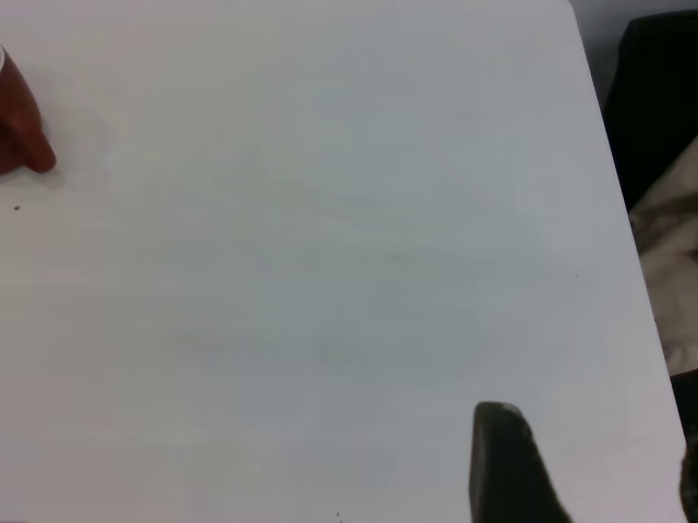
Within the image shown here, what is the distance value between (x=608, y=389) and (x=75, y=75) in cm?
52.5

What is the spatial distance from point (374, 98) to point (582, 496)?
0.38m

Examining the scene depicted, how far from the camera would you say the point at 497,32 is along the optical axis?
0.68m

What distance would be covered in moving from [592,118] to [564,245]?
0.15 metres

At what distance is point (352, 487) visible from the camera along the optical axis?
0.44 metres

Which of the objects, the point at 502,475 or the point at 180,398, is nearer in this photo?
the point at 502,475

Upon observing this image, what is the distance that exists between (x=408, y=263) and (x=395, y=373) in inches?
3.78

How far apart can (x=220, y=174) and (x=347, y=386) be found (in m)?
0.22

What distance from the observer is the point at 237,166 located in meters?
0.57

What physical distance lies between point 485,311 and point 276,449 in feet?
0.63

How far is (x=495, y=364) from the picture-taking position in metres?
0.50

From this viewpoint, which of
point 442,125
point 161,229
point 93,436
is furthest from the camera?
point 442,125

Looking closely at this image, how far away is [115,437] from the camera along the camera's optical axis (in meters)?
0.45

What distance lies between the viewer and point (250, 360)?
48.4 centimetres

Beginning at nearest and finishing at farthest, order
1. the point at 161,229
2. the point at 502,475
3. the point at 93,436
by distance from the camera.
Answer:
1. the point at 502,475
2. the point at 93,436
3. the point at 161,229

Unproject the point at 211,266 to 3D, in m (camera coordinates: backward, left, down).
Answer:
(-0.522, 0.104, -0.001)

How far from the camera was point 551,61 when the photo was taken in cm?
66.8

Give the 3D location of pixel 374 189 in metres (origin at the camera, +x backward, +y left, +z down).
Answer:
(-0.572, -0.027, -0.068)

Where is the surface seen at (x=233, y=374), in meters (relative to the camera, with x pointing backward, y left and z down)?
(-0.478, 0.079, 0.077)

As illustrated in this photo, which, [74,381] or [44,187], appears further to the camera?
[44,187]

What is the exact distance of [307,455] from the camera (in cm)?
45.3

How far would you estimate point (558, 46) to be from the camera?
68.0 centimetres

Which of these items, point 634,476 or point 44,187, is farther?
point 44,187
